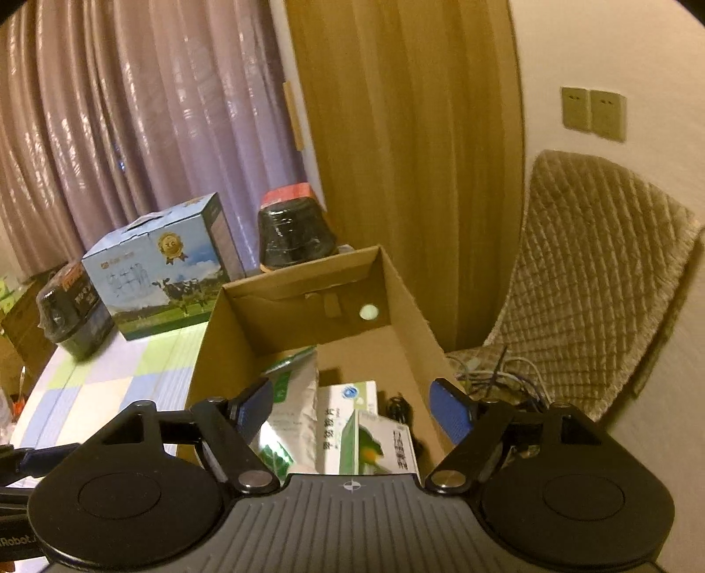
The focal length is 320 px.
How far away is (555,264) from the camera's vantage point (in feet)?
1.972

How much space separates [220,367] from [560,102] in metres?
0.775

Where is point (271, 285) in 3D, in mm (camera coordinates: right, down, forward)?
(-101, -25, 411)

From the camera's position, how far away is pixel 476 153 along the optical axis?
66.8cm

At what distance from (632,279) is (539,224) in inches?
10.71

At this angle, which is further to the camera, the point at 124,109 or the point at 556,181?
the point at 124,109

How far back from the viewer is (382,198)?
69.0 centimetres

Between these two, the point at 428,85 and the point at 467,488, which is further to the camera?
the point at 428,85

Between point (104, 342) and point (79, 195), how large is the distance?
1.172 m

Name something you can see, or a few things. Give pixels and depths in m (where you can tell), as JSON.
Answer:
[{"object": "pouch", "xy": [291, 410], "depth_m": 0.315}, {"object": "white-green carton", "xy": [366, 432], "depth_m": 0.294}, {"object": "box", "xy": [397, 309]}]

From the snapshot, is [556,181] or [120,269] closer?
[120,269]

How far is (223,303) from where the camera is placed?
394mm

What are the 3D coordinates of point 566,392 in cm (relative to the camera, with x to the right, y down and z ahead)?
(46.8, 18.9, 58.8)

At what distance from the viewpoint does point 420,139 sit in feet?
2.061

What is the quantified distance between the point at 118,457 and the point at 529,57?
2.862ft

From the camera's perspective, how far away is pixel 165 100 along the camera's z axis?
1.104m

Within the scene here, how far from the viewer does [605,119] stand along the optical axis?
393 millimetres

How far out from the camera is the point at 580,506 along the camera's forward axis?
0.041 meters
